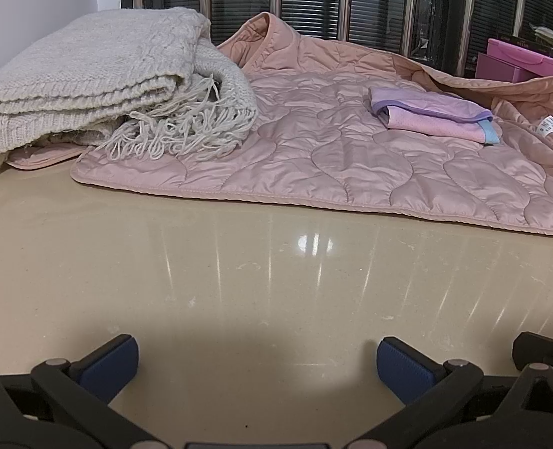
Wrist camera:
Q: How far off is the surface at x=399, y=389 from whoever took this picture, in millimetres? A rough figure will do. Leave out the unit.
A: 116
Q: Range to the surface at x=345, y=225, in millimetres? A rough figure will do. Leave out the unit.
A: 240
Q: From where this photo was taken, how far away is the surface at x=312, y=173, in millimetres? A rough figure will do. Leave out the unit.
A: 285
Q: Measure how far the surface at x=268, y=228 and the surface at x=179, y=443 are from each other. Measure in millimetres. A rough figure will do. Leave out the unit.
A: 145
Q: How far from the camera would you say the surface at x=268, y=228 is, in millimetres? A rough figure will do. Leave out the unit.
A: 234
